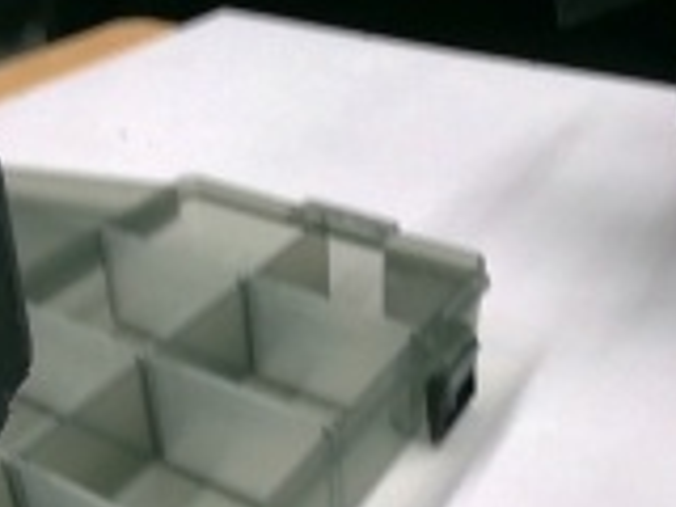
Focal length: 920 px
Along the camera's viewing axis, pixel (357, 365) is 29 cm out.
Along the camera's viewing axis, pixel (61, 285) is 32 cm out.
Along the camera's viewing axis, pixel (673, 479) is 28 cm out.
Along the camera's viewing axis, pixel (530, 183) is 45 cm out.
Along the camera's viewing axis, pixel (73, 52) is 69 cm out.
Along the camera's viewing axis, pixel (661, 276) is 38 cm out.
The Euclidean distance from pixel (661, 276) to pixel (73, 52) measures 48 cm.
